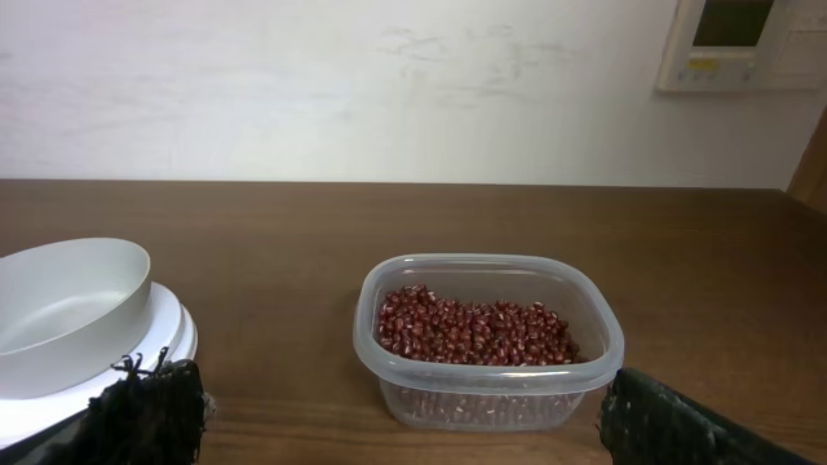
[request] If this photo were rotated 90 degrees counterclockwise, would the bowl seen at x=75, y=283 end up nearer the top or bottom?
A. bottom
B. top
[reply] A
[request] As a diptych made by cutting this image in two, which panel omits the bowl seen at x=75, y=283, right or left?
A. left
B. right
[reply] B
